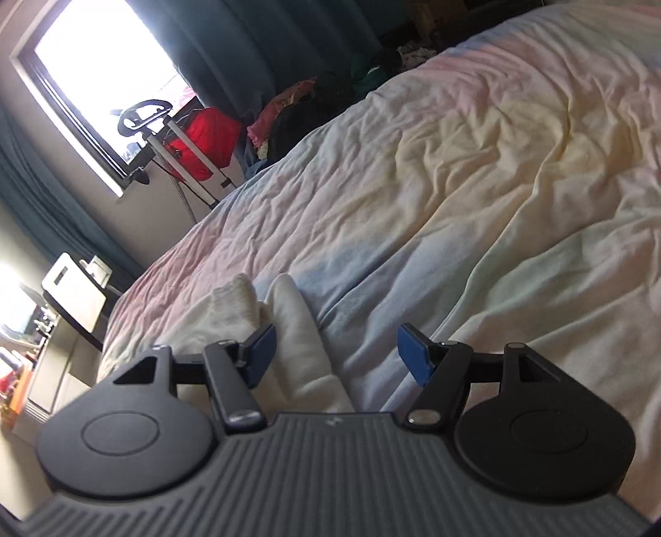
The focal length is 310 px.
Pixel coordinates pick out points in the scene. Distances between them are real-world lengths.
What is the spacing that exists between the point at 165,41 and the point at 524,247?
5.661 ft

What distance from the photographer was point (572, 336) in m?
0.146

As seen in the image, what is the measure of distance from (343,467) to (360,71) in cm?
130.6

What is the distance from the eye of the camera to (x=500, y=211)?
9.63 inches

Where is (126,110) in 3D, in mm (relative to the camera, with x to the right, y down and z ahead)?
(-814, -566, 878)

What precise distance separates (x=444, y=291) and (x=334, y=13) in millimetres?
1634

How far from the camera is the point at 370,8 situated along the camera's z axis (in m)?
1.245

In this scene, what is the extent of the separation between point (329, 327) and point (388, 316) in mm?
57

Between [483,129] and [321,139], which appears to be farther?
[321,139]

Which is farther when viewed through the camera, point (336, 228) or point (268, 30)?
point (268, 30)

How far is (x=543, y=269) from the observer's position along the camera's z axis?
0.184m

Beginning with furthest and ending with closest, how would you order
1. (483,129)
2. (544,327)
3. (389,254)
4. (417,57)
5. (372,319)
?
(417,57) > (483,129) > (389,254) > (372,319) > (544,327)

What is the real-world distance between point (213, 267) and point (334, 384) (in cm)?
36.3

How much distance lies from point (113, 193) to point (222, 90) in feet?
3.131

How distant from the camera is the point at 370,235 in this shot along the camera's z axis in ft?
1.071

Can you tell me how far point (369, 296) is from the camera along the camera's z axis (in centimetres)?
26.8

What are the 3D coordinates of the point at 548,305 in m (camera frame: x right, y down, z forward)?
(0.140, 0.032, 0.168)

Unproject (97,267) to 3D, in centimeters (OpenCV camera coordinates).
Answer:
(-149.5, 7.0, 149.0)

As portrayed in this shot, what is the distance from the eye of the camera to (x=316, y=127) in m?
1.030

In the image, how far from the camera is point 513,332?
172mm

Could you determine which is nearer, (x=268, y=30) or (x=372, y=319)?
(x=372, y=319)

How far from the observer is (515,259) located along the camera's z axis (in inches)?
8.05

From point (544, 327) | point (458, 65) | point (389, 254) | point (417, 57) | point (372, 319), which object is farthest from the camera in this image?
point (417, 57)
